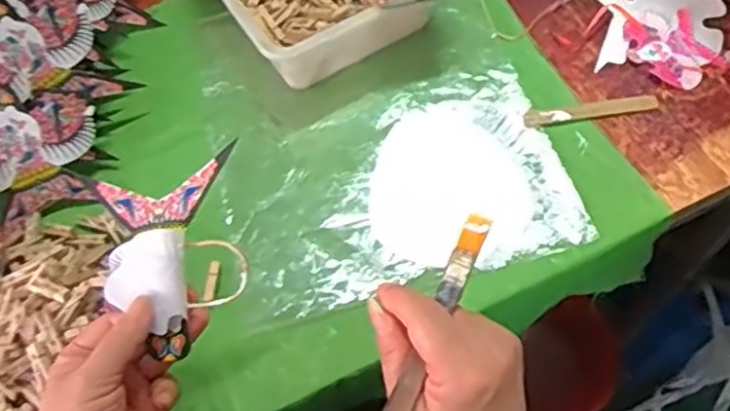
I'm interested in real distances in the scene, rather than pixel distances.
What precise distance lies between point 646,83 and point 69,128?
1.715 feet

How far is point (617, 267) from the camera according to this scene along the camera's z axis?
618 millimetres

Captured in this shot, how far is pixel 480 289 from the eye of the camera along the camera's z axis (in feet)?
1.84

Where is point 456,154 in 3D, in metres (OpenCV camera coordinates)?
(0.081, -0.045, 0.628)

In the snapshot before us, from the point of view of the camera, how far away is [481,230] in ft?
1.31

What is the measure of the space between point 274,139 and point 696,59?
0.40m

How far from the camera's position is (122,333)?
1.363 ft

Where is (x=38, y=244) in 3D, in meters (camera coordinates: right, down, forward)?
(-0.273, 0.033, 0.591)

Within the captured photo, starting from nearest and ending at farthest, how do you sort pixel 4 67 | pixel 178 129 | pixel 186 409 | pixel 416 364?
1. pixel 416 364
2. pixel 186 409
3. pixel 4 67
4. pixel 178 129

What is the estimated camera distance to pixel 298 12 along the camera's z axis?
0.70 meters

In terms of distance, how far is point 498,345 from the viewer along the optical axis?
38.5 cm

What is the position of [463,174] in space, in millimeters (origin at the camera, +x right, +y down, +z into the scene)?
(86, -27, 618)

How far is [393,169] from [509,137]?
109 mm

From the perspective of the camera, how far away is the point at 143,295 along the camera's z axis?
0.43 metres

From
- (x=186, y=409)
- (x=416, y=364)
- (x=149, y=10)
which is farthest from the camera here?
(x=149, y=10)

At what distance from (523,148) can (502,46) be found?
12.0 centimetres

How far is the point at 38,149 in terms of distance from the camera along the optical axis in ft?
1.98

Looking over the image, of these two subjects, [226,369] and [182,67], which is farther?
[182,67]

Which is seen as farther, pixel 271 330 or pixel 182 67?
pixel 182 67

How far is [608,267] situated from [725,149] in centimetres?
14.8

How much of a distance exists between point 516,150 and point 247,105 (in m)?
0.25

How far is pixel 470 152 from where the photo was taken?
630 mm

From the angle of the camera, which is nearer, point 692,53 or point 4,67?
point 4,67
